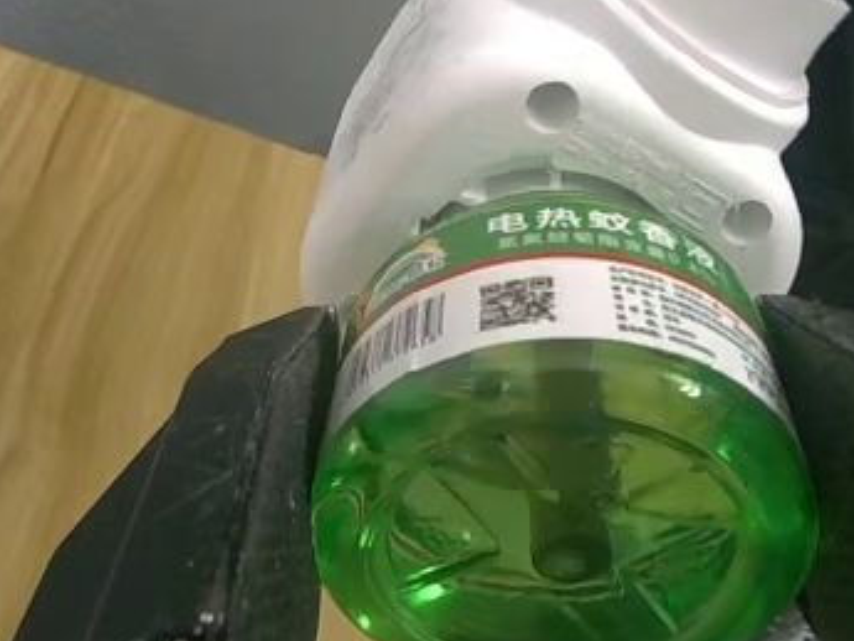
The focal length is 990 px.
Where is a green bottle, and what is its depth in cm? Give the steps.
Pixel: (560, 501)
Endpoints: (320, 463), (789, 424)
Size in pixels = √((789 - 320)² + (463 - 424)²) = 471 px
True size ≈ 3.8 cm
Depth = focal length × true size / size in pixels = 990 × 3.8 / 471 = 8.0 cm
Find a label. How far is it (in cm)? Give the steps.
Pixel: (550, 266)
Endpoints: (355, 311), (751, 305)
Size in pixels = √((751 - 355)² + (311 - 305)²) = 396 px
True size ≈ 3.6 cm
Depth = focal length × true size / size in pixels = 990 × 3.6 / 396 = 9.0 cm
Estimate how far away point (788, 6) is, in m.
0.100
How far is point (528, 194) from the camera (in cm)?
9.7
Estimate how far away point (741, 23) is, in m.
0.101
